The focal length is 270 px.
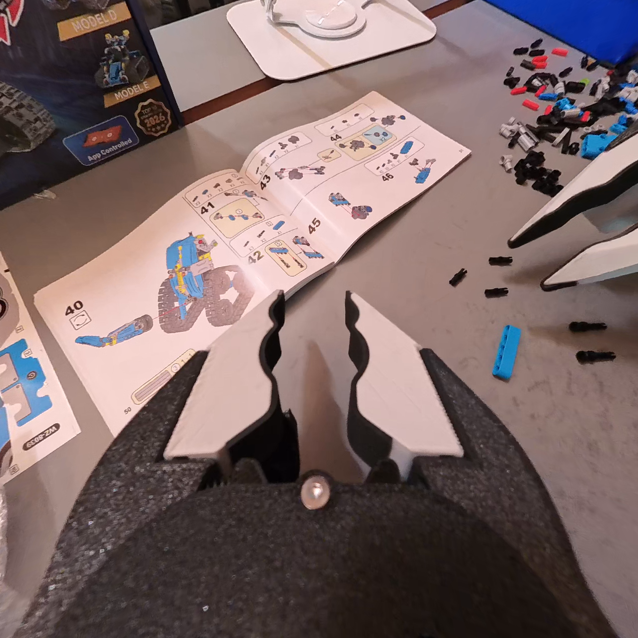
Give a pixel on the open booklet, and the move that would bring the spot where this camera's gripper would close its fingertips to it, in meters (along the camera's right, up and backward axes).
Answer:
(276,214), offset (-0.034, 0.071, -0.066)

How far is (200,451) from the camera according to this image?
2.46 inches

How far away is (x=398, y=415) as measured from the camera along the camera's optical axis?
7.1 cm

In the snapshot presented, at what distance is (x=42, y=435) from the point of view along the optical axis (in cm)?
16.6

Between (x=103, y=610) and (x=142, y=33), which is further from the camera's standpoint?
(x=142, y=33)

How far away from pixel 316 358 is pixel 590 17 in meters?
0.483

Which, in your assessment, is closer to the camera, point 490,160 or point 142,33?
point 142,33

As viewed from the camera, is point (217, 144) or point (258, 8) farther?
point (258, 8)

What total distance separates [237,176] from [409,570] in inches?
10.28

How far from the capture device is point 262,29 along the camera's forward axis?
32.1cm

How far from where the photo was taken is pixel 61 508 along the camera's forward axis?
15.3 centimetres

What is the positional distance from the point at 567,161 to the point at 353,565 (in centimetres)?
36.5

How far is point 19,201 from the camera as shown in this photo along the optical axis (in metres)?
0.228

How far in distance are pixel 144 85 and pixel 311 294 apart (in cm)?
22.2

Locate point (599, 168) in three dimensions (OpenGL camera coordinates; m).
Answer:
(0.160, 0.086, -0.153)

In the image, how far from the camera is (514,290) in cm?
20.6

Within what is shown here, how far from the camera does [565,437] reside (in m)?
0.169

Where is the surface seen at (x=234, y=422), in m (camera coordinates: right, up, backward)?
(-0.022, -0.027, -0.069)
